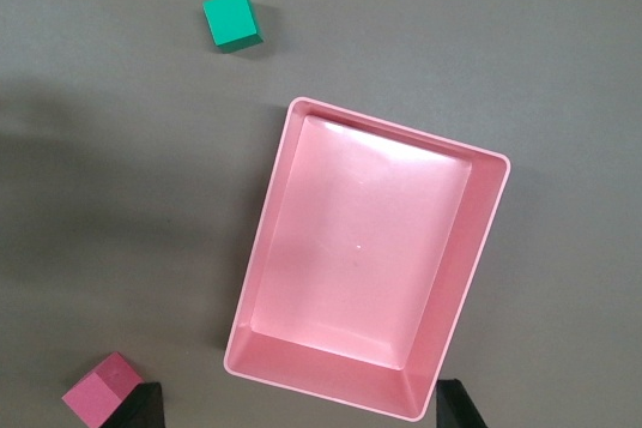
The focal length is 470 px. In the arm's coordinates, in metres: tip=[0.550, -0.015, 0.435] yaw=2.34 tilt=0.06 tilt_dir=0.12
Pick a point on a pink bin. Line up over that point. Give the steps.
Pink bin: pixel (485, 223)
Going straight down, the gripper lands at: (331, 210)
Gap right in the image: about 0.168 m
Gap up in the image: about -0.003 m
Image right, in the arm's axes = (cos(yaw), sin(yaw)) = (cos(2.34), sin(2.34)) = (-0.696, 0.718)
Image up, in the arm's axes = (-sin(yaw), cos(yaw)) = (-0.718, -0.696)
Move = gap right * image right + gap up * image up = 0.168 * (-0.696, 0.718) + (-0.003) * (-0.718, -0.696) = (-0.115, 0.123) m
New position = tip + move = (0.550, -0.015) + (-0.115, 0.123) = (0.435, 0.108) m
Distance to move = sqrt((-0.115)^2 + 0.123^2) = 0.168 m
Lined up to begin with (within 0.02 m)? 0.168 >= 0.02, so no
